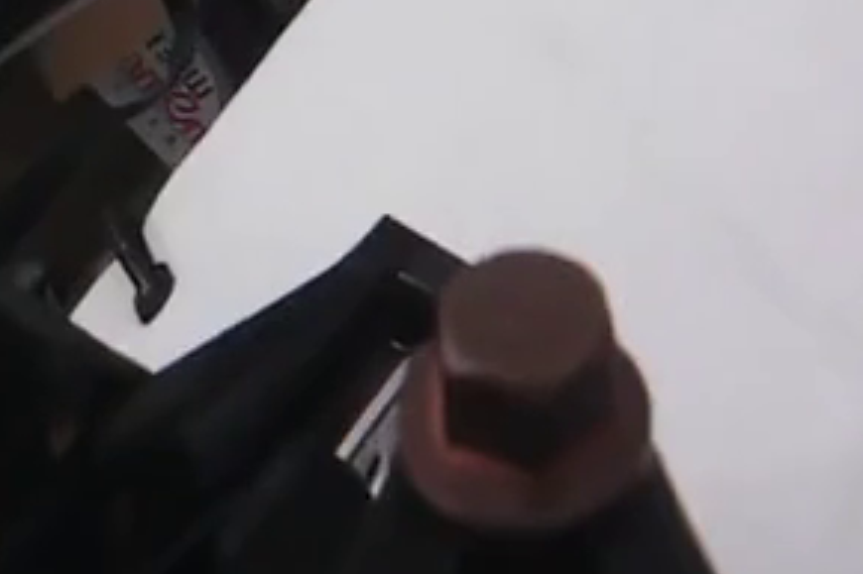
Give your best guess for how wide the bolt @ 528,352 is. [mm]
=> 12
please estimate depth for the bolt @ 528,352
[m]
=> 0.099
